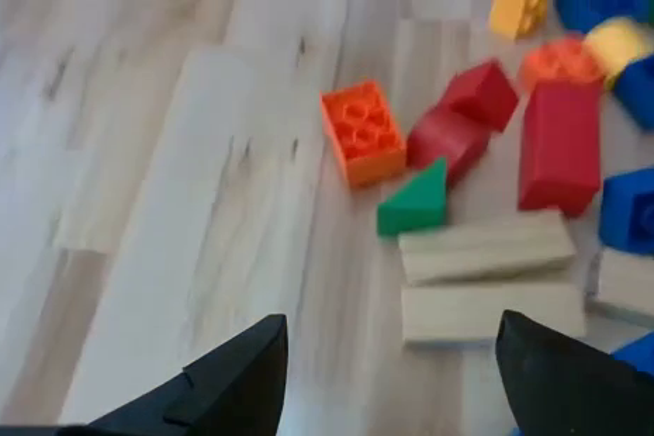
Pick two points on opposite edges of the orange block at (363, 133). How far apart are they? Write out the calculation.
Real span ≈ 5.2 cm
Endpoints: (346, 89), (382, 179)
Apparent span = sqrt((382 - 346)^2 + (179 - 89)^2) = 97 px
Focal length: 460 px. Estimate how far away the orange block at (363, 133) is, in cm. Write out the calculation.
Depth = focal length * real span / apparent span = 460 * 5.2 / 97 = 24.7 cm
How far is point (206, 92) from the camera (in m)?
0.272
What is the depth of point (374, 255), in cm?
22.1
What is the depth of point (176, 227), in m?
0.234
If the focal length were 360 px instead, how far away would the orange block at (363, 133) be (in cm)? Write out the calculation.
Depth = focal length * real span / apparent span = 360 * 5.2 / 97 = 19.3 cm
